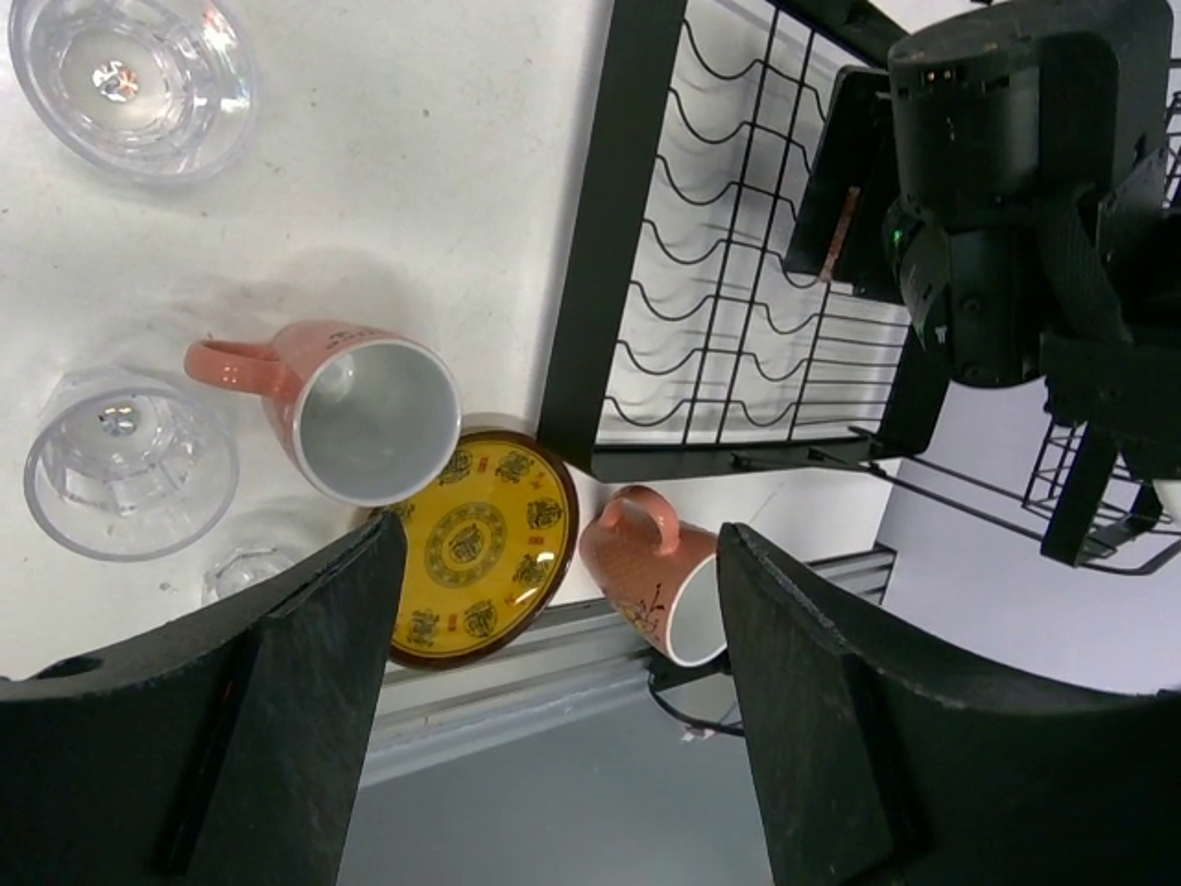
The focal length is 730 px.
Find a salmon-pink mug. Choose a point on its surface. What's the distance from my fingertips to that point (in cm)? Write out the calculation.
Where the fingertips would meet: pixel (559, 533), depth ≈ 14.9 cm
Salmon-pink mug: pixel (358, 401), depth ≈ 32.0 cm
Ahead = object depth - fingertip depth = 32.0 - 14.9 = 17.1 cm
Right of the fingertips ≈ -9.6 cm
Down from the fingertips ≈ -3.8 cm
Distance = √(ahead² + right² + down²) = √(17.1² + (-9.6)² + (-3.8)²) = 20.0 cm
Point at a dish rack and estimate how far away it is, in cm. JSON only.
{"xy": [703, 360], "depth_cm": 48.7}
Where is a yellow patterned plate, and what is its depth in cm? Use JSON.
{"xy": [493, 525], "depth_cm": 44.1}
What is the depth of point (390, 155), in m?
0.335
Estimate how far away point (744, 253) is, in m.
0.479
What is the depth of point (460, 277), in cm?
37.8
